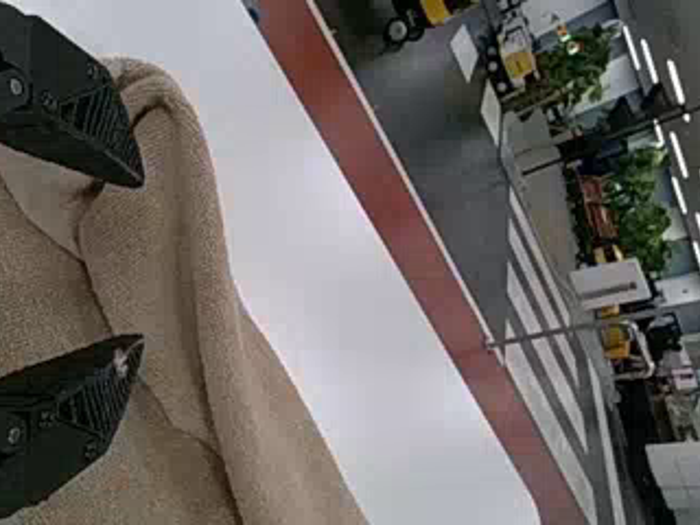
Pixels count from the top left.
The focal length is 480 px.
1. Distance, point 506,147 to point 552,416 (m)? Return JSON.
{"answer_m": 3.784}
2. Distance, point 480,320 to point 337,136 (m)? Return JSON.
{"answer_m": 1.873}
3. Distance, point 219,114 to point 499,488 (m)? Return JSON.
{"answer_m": 0.553}
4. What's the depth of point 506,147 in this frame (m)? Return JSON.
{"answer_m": 6.778}
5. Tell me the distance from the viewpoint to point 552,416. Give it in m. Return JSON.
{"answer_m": 4.546}
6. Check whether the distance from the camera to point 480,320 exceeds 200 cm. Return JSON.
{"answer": true}
